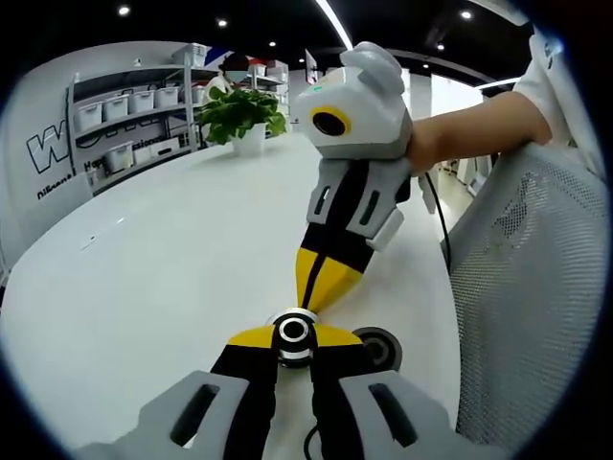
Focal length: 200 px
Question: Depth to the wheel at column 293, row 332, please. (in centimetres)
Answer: 12.5

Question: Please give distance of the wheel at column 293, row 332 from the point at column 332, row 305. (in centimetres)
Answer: 5.0

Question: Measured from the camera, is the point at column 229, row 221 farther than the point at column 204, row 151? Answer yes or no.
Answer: no

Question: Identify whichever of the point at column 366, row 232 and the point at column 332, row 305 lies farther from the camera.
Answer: point at column 332, row 305

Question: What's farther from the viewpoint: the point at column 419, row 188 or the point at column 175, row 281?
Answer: point at column 419, row 188

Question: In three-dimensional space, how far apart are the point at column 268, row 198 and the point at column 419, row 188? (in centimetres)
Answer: 33.8

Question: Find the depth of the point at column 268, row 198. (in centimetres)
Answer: 35.6

